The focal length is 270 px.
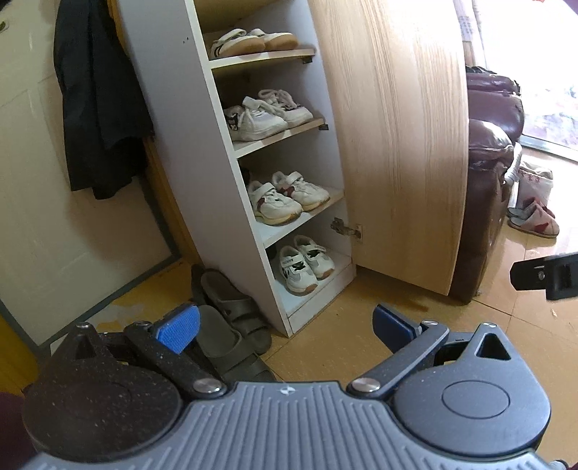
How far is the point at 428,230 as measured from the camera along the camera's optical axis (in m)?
0.540

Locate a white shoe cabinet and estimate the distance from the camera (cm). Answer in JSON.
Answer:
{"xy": [202, 152], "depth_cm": 49.1}

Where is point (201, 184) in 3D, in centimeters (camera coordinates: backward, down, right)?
(-58.0, -12.9, -19.2)

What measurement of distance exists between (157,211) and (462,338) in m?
1.115

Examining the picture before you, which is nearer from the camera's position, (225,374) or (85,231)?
(225,374)

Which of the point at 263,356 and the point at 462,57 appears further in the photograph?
the point at 263,356

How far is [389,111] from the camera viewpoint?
455mm

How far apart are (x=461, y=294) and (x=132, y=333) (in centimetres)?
75.7

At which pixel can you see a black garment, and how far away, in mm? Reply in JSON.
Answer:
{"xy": [97, 97], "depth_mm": 472}

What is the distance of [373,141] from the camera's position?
520 mm

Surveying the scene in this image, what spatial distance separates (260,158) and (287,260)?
350 millimetres

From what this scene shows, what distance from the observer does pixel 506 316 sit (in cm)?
54.5

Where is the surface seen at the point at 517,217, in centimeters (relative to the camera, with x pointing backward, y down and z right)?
(-82.5, -10.4, 96.6)

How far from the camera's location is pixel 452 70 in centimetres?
32.3

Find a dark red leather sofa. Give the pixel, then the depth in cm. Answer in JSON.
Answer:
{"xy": [487, 158], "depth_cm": 39.4}

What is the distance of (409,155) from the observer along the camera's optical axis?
0.479m

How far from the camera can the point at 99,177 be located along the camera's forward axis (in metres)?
0.587

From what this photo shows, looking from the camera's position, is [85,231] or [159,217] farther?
[159,217]

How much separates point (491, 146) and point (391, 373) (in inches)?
20.09

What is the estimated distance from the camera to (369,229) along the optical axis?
664 mm
